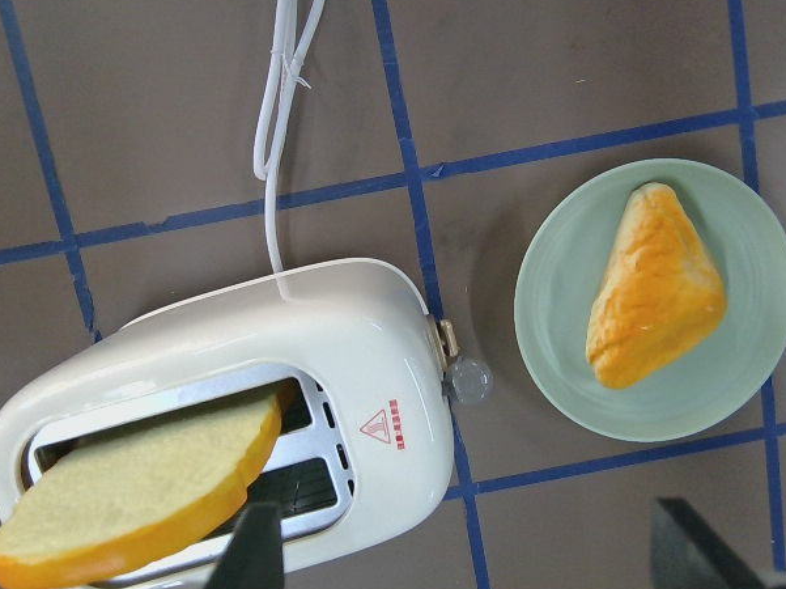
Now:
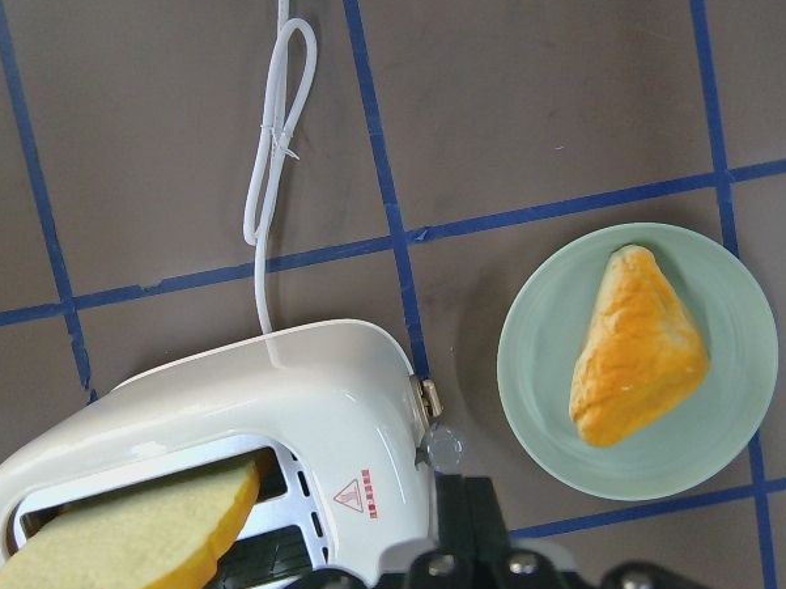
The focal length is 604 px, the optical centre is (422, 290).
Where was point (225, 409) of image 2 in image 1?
[248, 337]
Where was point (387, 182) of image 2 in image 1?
[402, 116]
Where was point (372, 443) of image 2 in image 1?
[399, 372]
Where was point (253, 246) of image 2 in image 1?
[263, 181]
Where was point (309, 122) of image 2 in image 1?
[320, 50]
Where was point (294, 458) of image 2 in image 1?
[320, 389]
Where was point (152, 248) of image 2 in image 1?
[156, 183]
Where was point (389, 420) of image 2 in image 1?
[415, 351]
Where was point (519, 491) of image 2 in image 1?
[532, 433]
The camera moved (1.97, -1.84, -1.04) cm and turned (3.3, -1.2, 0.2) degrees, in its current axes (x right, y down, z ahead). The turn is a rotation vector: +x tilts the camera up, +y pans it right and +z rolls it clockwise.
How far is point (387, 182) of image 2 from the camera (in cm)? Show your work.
Match in image 1: (402, 116)
Lens distortion: small
Corrected for the turn = (402, 116) rotated by (-3.3, 1.2, -0.2) degrees = (414, 153)
Parallax in y = 153 - 182 = -29 px
Pixels from centre = 153 - 290 = -137 px
Depth = (focal length · move down - pixels from centre · move ahead) / parallax = (604 · (-1.84) - (-137) · (-1.04)) / (-29) = (-1111.36 - 142.48) / (-29) = -1253.84 / (-29) = 43.2 cm
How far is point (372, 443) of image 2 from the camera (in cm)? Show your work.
Match in image 1: (399, 372)
Lens distortion: small
Corrected for the turn = (399, 372) rotated by (-3.3, 1.2, -0.2) degrees = (412, 408)
Parallax in x = 412 - 372 = 40 px
Pixels from centre = 412 - 422 = -10 px
Depth = (focal length · move right - pixels from centre · move ahead) / parallax = (604 · 1.97 - (-10) · (-1.04)) / 40 = (1189.88 - 10.4) / 40 = 1179.48 / 40 = 29.5 cm
